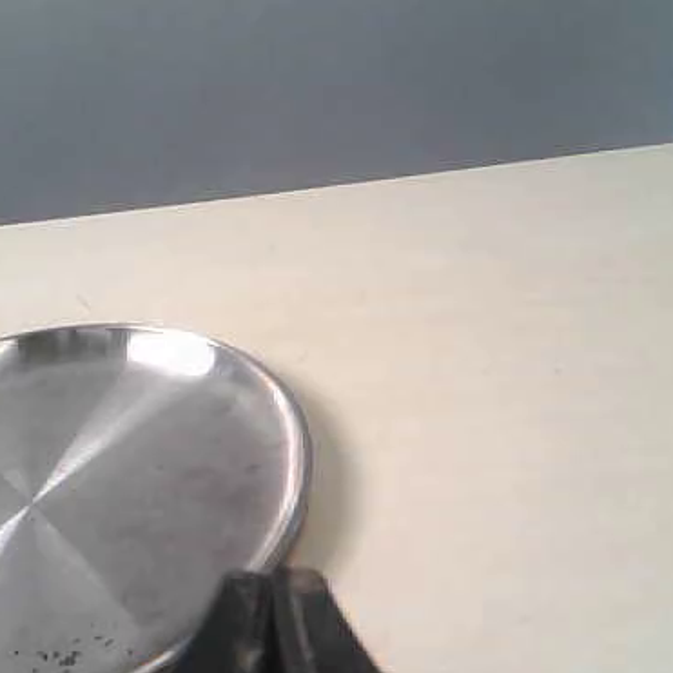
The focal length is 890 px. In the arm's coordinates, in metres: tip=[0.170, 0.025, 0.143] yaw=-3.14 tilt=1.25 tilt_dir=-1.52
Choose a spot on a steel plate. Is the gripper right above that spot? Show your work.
Steel plate: at (8, 525)
Going straight down, the gripper lands: below the image
Error right in the image ~ -0.140 m
Error up in the image ~ 0.200 m
Image right, in the arm's axes = (cos(yaw), sin(yaw)) = (cos(-3.14), sin(-3.14)) = (-1.000, -0.002)
Image up, in the arm's axes = (-sin(yaw), cos(yaw)) = (0.002, -1.000)
Move = error right * image right + error up * image up = -0.140 * (-1.000, -0.002) + 0.200 * (0.002, -1.000) = (0.140, -0.200) m
Goal = tip + move = (0.170, 0.025) + (0.140, -0.200) = (0.310, -0.175) m
Distance to move = sqrt(0.140**2 + (-0.200)**2) = 0.244 m
Lined up (within 0.02 m)? 0.244 >= 0.02, so no
